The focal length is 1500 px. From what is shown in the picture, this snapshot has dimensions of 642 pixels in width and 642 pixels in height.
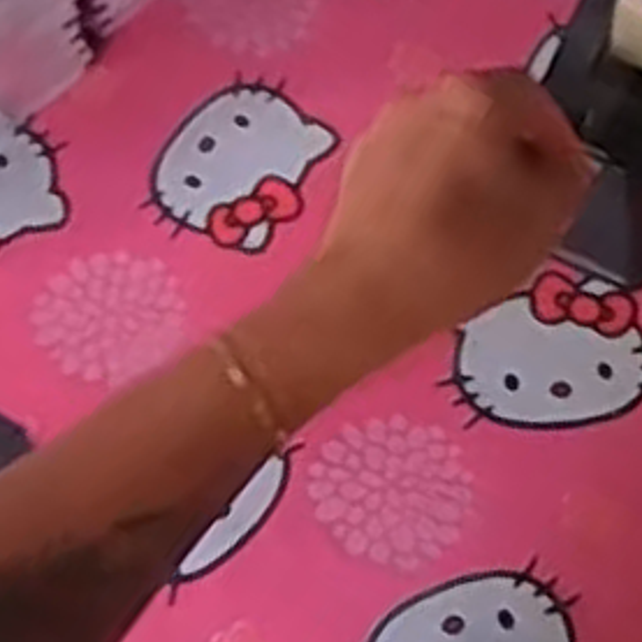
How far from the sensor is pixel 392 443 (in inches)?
25.29

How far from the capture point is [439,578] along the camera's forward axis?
61.4cm

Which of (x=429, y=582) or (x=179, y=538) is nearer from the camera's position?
(x=179, y=538)

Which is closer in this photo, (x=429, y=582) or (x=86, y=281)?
(x=429, y=582)

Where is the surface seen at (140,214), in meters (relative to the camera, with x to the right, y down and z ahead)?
(-0.083, -0.049, 0.707)

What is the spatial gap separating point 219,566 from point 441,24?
290 mm

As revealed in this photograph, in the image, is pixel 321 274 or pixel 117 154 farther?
pixel 117 154

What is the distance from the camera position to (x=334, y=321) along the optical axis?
1.572 feet

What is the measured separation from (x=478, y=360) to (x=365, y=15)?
20.0 centimetres

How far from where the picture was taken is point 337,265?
48.8cm

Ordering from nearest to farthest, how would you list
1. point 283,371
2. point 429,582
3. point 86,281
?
point 283,371
point 429,582
point 86,281

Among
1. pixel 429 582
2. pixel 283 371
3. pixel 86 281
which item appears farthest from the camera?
pixel 86 281

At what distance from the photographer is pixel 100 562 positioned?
17.93 inches

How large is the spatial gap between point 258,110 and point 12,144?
0.12m

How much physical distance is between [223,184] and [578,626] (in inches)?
10.38

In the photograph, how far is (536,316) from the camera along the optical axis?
2.157 feet

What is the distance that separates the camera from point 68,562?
44.9cm

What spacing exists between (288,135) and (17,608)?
0.33m

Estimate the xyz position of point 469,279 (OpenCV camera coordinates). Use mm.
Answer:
(49, -14, 497)

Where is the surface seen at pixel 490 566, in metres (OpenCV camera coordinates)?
(0.069, 0.101, 0.613)

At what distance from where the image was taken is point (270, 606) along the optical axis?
2.025 feet

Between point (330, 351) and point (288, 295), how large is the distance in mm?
22

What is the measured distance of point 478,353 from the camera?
65.4cm
